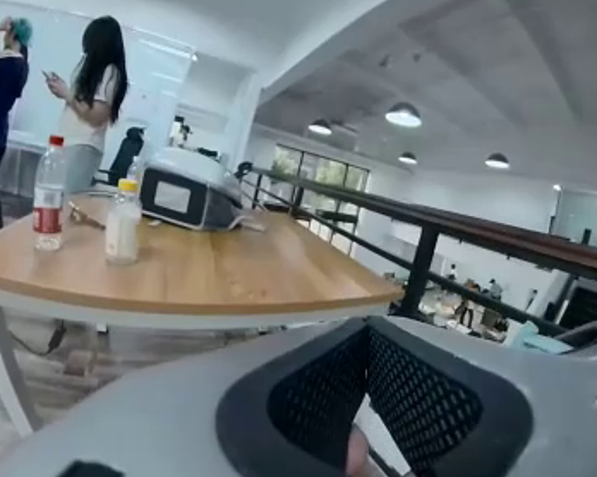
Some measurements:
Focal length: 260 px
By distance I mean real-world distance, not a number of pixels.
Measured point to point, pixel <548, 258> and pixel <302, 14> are 3.615 m apart.
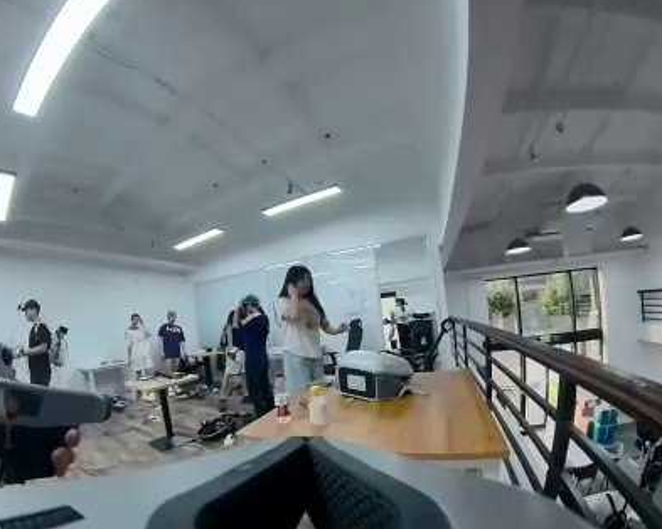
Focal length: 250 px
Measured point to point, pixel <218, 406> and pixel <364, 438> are 3.410 m apart.
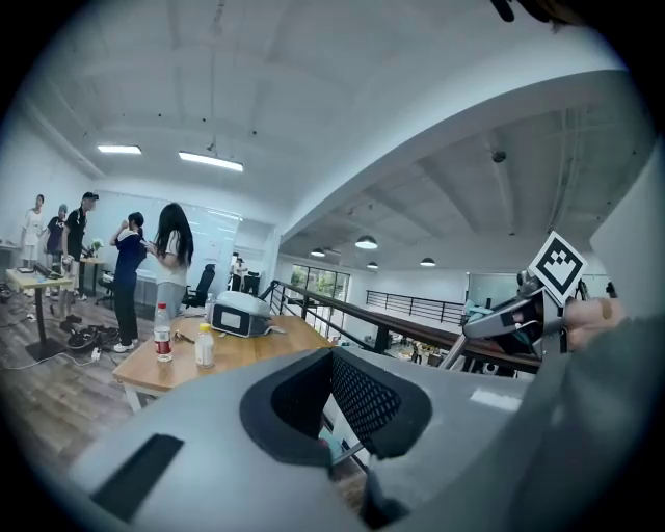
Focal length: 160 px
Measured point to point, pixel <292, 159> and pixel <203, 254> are 2.804 m apart.
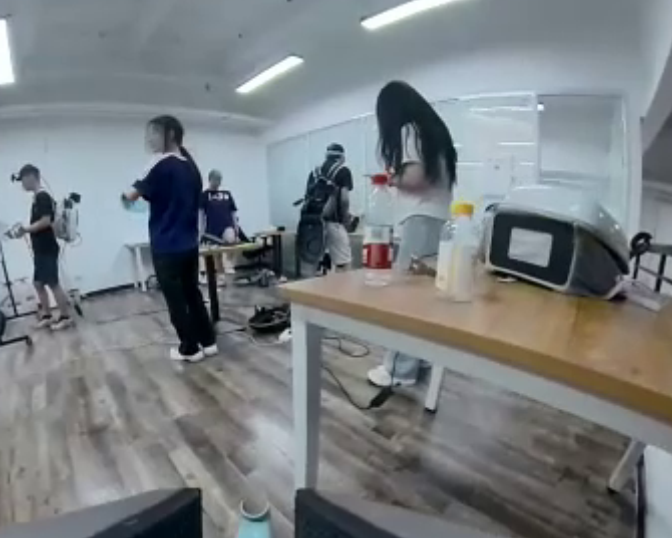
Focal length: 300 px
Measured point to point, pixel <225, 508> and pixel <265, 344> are 1.454 m apart.
